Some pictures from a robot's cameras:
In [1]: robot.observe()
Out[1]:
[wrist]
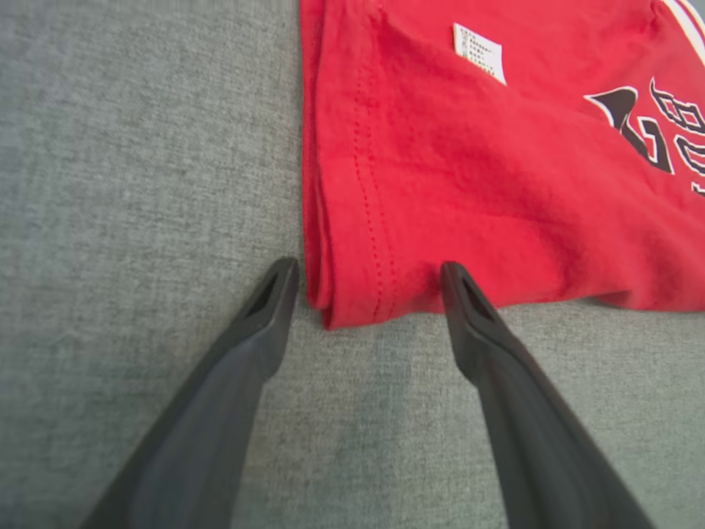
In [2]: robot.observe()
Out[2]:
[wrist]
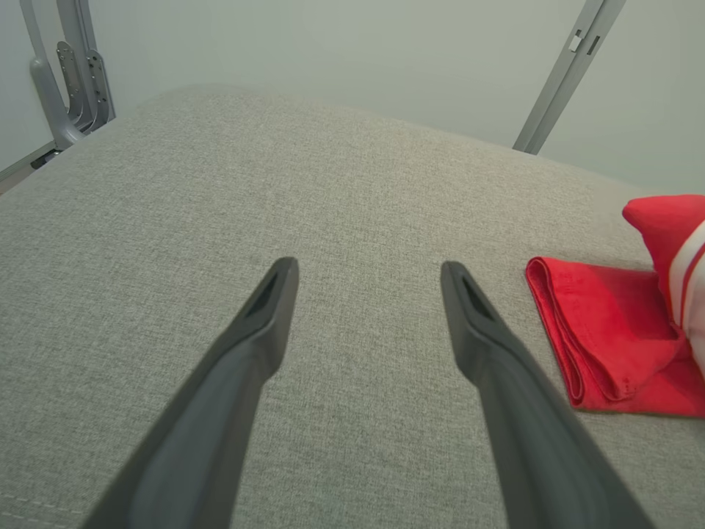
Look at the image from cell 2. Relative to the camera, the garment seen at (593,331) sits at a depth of 233 millimeters.
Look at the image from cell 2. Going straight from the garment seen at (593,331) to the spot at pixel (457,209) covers 144 millimeters.
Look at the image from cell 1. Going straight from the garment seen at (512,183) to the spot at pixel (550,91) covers 75 millimeters.
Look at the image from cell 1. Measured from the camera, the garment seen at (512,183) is 116 millimeters away.
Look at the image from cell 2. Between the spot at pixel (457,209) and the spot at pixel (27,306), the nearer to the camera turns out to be the spot at pixel (27,306).
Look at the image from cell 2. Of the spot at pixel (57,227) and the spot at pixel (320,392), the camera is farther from the spot at pixel (57,227).
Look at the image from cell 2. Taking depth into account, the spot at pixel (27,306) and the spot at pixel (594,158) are 953 millimeters apart.
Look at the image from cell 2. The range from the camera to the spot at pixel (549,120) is 731 millimeters.
